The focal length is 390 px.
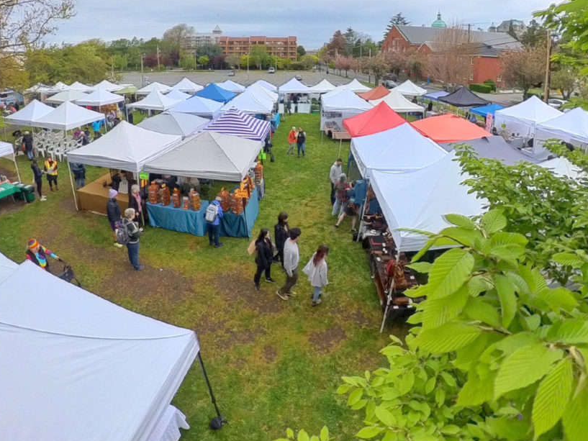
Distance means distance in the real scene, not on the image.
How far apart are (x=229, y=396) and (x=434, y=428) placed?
13.8 feet

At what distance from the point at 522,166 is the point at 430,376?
2.31m

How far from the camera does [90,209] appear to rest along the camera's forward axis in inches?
415

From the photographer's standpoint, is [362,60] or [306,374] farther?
[362,60]

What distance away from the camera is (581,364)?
2.96ft

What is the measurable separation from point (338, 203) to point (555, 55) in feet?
23.0

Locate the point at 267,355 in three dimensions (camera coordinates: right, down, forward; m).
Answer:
(-0.43, 2.11, 6.03)

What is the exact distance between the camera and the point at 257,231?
32.4 ft

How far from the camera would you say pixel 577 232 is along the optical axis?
2638mm

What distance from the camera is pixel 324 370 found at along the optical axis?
5.79 metres

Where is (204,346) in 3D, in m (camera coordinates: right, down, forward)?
(-1.44, 2.01, 6.11)

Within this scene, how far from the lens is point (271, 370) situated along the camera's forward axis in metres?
5.75

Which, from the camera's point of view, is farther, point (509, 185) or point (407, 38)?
point (407, 38)

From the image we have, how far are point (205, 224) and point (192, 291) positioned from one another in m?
2.39

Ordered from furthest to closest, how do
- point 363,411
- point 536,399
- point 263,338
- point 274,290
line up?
point 274,290 > point 263,338 > point 363,411 > point 536,399

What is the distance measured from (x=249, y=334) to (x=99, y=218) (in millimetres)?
6290

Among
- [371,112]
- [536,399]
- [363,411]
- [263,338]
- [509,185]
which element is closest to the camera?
[536,399]

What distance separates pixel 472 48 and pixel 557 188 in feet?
150

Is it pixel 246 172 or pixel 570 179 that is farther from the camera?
pixel 246 172

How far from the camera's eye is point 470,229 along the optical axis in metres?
1.40

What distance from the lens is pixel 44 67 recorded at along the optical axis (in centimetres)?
3206

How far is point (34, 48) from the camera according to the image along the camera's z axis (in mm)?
12937

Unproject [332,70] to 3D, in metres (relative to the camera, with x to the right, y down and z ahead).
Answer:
(6.94, -27.57, 71.24)
